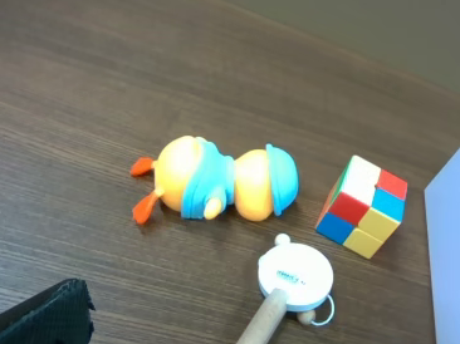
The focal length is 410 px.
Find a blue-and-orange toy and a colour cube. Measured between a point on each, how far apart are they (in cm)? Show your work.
Blue-and-orange toy: at (206, 181), depth ≈ 27.0 cm
Colour cube: at (363, 209), depth ≈ 29.5 cm
Difference in the image plane ≈ 11.1 cm
Depth difference = 29.5 − 27.0 = 2.5 cm
Total distance = √(difference in the image plane² + depth difference²) = √(11.1² + 2.5²) = 11.4 cm
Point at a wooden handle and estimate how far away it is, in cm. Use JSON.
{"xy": [277, 310], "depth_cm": 24.6}
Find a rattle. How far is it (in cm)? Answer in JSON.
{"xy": [295, 274], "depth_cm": 27.0}
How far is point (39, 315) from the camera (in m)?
0.076
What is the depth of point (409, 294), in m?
0.312
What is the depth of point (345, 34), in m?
0.607
